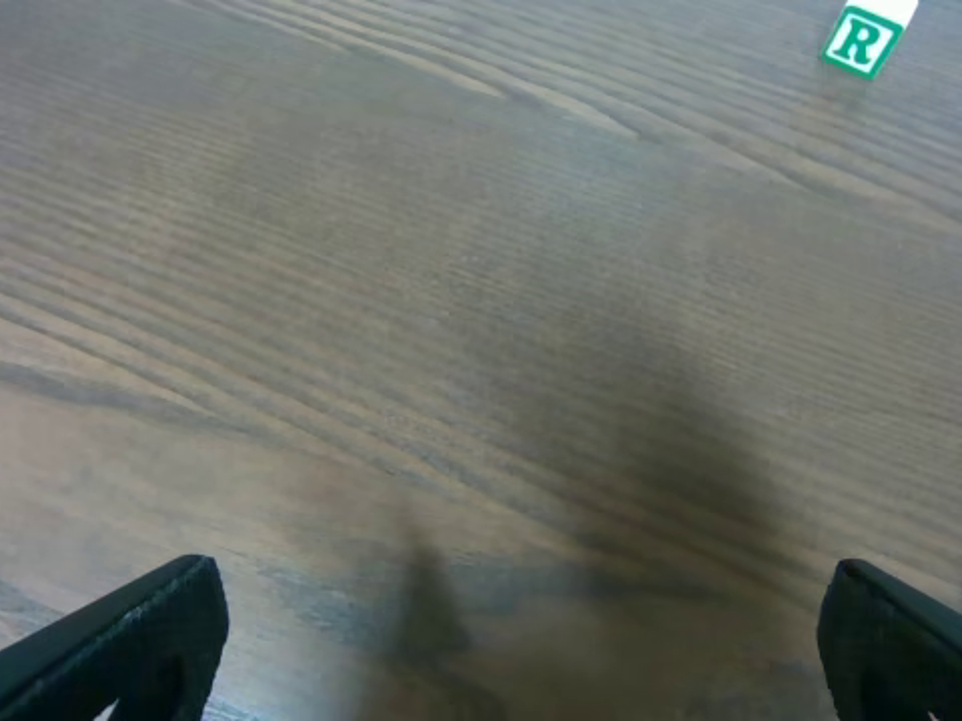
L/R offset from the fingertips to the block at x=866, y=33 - 17 centimetres to the right
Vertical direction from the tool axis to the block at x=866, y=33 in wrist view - up
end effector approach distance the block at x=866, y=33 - 28 centimetres
